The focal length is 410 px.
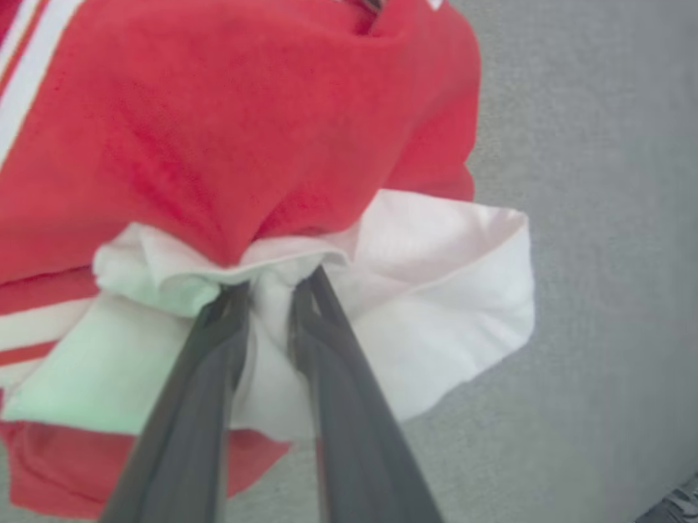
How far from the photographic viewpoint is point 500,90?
0.778 ft

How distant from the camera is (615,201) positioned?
0.26 m

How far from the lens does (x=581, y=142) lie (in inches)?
10.01

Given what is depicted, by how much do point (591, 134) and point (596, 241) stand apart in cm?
6.5

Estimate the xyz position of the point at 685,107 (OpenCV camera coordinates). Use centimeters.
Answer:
(22.9, -10.6, 29.7)

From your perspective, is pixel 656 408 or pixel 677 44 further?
pixel 677 44

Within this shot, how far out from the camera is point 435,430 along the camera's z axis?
20.4 centimetres

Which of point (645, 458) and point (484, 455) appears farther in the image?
point (645, 458)

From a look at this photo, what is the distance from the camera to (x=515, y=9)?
0.25 metres

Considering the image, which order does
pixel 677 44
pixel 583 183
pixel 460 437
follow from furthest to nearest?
pixel 677 44
pixel 583 183
pixel 460 437

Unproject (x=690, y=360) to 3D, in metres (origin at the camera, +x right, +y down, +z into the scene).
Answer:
(0.208, 0.060, 0.276)

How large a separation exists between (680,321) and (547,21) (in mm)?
202

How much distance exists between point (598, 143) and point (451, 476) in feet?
0.68

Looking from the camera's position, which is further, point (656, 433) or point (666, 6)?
point (666, 6)

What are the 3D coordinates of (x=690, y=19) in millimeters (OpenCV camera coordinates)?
(259, -184, 321)

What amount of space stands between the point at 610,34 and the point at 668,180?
10.3 cm

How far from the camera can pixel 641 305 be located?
26.0 cm

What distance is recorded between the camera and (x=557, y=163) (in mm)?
245

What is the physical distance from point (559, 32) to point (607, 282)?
0.513 feet

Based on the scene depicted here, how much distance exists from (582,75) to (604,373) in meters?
0.18

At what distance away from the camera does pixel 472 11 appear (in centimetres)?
23.9

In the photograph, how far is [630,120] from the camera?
0.896 ft

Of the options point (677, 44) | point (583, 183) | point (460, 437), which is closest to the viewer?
point (460, 437)
